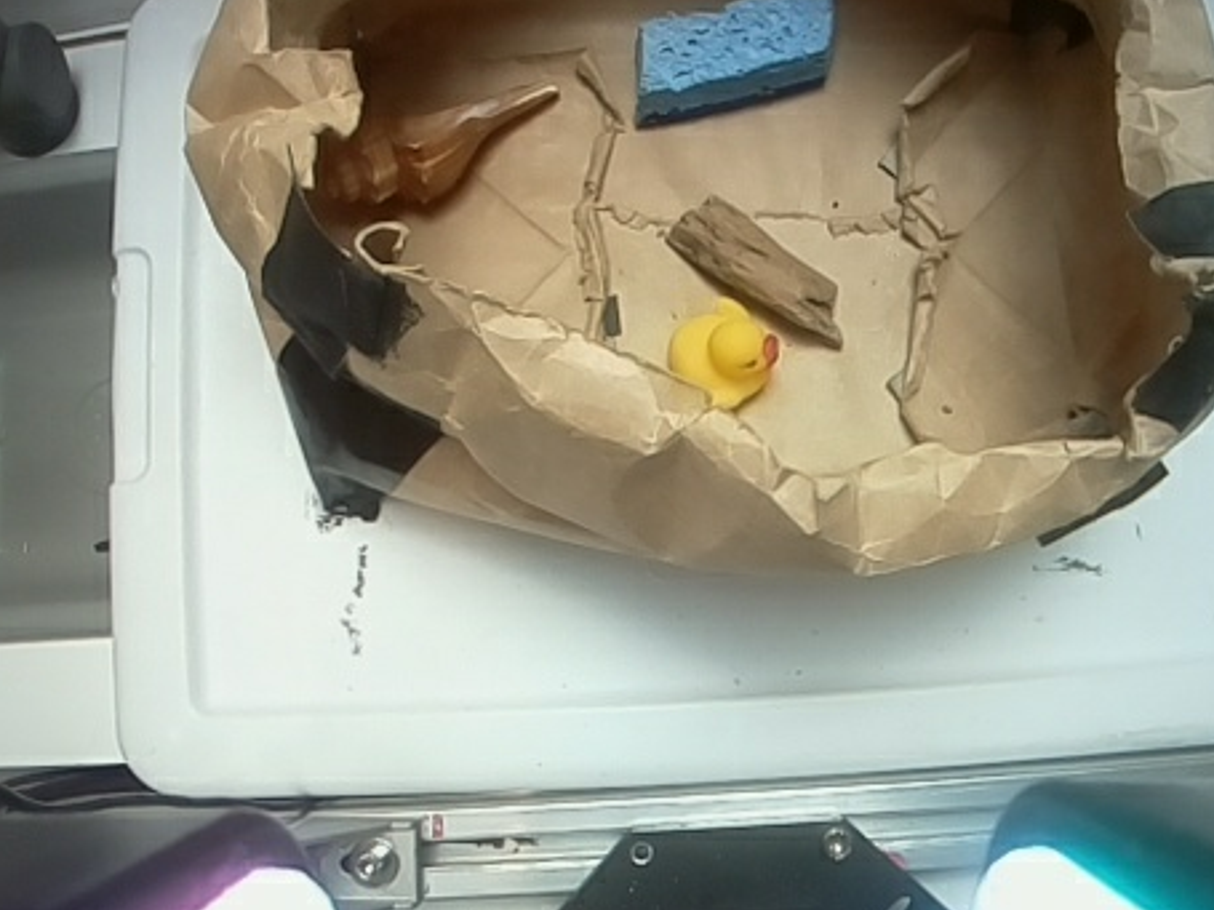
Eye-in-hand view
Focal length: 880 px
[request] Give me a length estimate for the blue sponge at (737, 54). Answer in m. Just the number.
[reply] 0.066
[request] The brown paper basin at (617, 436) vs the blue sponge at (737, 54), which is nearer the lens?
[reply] brown paper basin
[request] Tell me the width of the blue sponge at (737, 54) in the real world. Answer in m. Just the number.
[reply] 0.032
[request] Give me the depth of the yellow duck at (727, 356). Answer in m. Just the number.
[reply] 0.275
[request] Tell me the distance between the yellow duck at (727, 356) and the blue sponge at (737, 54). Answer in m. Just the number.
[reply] 0.103
